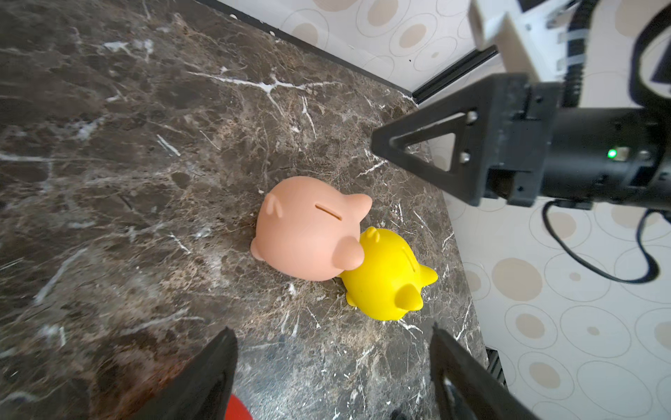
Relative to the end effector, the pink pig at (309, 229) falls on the left.
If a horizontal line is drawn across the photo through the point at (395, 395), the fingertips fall above it.
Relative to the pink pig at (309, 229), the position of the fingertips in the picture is lower.
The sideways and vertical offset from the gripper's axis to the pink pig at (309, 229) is 0.021 m to the left and 0.025 m down.
